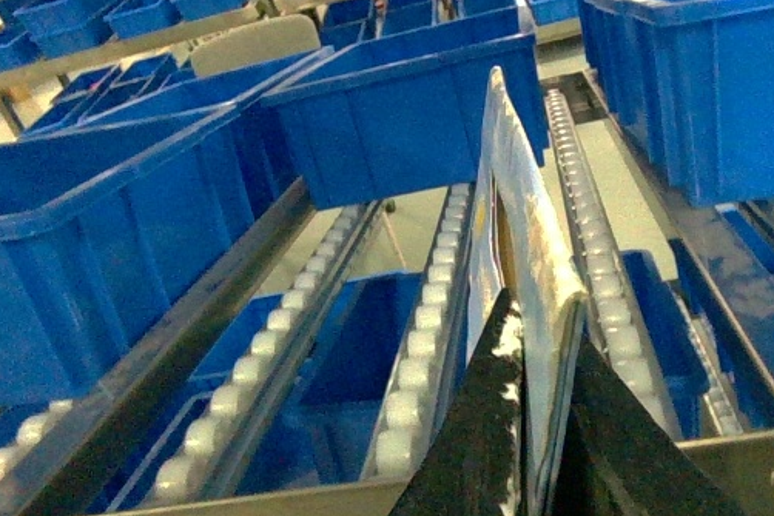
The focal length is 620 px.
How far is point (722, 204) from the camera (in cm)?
50.9
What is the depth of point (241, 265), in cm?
66.2
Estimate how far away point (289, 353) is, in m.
0.55
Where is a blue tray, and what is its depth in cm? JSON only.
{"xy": [384, 119], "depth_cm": 75.6}
